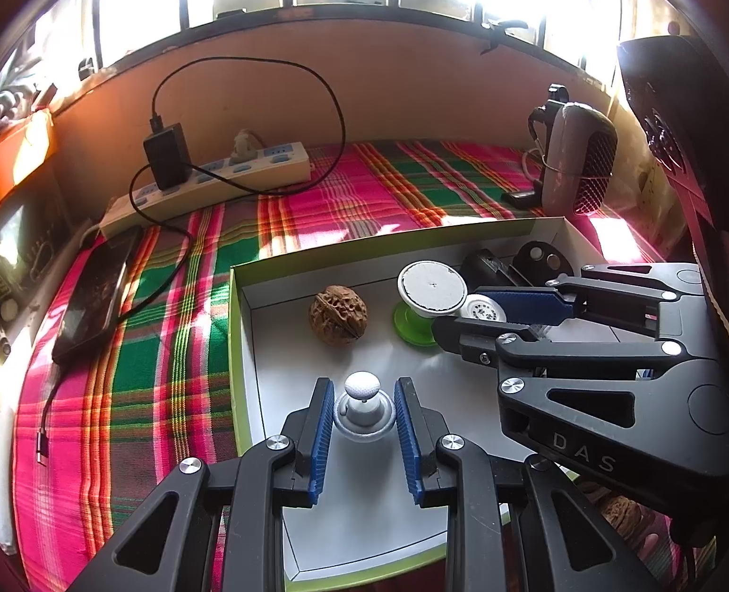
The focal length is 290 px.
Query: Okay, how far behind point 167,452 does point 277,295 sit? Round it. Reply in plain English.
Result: Compared with point 167,452, point 277,295 is farther from the lens by 2 in.
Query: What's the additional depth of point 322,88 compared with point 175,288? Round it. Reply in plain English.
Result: The extra depth of point 322,88 over point 175,288 is 5 in.
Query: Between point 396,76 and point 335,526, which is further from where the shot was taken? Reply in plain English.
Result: Of point 335,526 and point 396,76, the one with the larger depth is point 396,76.
